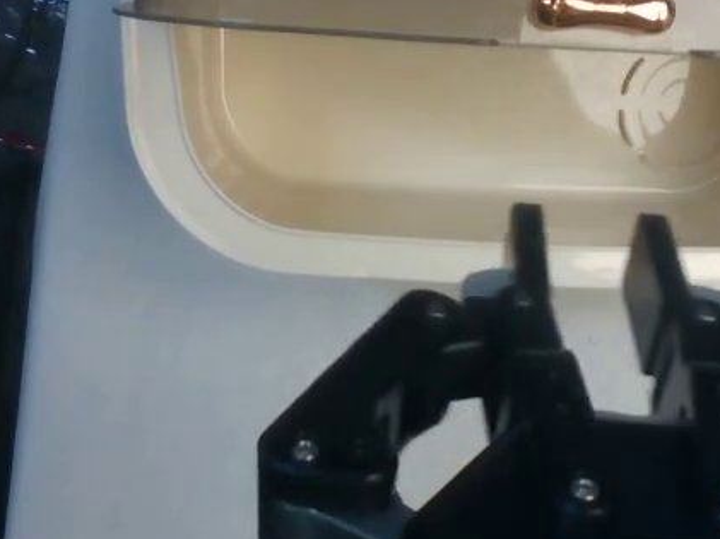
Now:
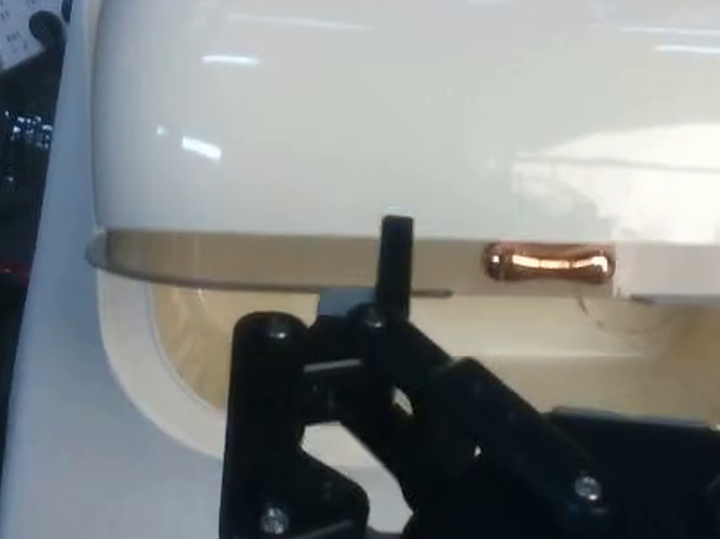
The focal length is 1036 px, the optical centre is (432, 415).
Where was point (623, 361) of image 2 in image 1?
[665, 198]
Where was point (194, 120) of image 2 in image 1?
out of view
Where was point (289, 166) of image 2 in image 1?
out of view
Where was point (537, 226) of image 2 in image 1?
out of view
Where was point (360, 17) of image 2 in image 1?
out of view
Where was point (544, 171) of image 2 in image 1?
out of view
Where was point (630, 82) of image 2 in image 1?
out of view
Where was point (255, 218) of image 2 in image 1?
out of view
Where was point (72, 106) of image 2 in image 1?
out of view
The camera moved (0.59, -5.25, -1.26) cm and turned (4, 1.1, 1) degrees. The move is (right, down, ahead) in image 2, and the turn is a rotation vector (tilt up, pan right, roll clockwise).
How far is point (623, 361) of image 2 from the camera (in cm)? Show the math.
Match in image 1: (665, 198)
Lens distortion: small
Without the rotation = (665, 198) rotated by (-4, -1.1, -1) degrees = (638, 269)
Shift in y = 269 - 361 = -92 px
Pixels from centre = 269 - 415 = -146 px
Depth = (focal length * move down - pixels from centre * move ahead) / shift = (1036 * (-5.25) - (-146) * (-1.26)) / (-92) = (-5439 - 183.96) / (-92) = -5622.96 / (-92) = 61.1 cm
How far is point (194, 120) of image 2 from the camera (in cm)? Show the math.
Match in image 1: out of view, so can't triangulate
Depth by eye ~ 32.7 cm
